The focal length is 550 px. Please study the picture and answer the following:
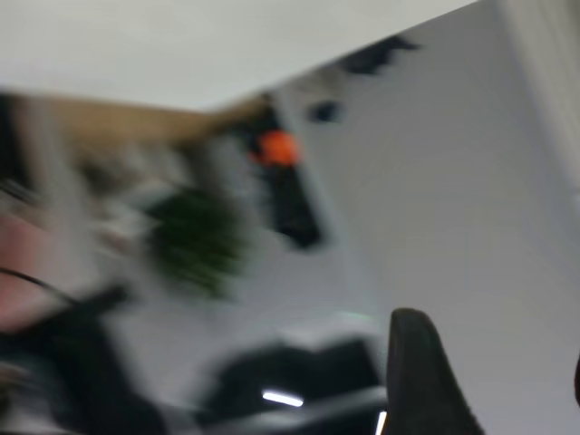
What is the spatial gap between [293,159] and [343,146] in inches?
6.24

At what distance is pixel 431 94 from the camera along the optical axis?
149.4 cm

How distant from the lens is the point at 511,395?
1466 mm

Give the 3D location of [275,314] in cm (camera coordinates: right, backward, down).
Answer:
(-6.3, -173.4, 28.4)

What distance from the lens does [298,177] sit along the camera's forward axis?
5.444 ft

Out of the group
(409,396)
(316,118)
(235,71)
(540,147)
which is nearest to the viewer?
(409,396)

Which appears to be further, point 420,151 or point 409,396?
point 420,151

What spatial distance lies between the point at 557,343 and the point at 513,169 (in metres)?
0.455

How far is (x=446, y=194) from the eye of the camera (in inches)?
58.97

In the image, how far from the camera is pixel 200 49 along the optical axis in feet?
1.532

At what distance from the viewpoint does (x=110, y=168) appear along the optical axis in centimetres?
154.0

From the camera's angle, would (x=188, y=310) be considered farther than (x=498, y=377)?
Yes

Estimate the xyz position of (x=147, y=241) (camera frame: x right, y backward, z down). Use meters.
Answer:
(-0.452, -1.691, 0.053)

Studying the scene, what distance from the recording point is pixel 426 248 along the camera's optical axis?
1.529 m

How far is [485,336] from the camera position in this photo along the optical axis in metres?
1.486

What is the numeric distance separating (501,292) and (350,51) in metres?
1.013

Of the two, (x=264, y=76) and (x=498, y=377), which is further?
(x=498, y=377)

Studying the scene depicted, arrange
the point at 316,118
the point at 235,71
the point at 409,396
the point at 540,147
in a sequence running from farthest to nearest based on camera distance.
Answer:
1. the point at 316,118
2. the point at 540,147
3. the point at 235,71
4. the point at 409,396

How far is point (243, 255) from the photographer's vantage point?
5.675 ft

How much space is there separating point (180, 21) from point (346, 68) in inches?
48.85

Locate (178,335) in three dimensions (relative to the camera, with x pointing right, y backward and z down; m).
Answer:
(-0.367, -1.733, 0.348)

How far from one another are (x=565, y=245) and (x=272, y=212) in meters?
0.811

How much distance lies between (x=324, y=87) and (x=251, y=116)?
240 mm
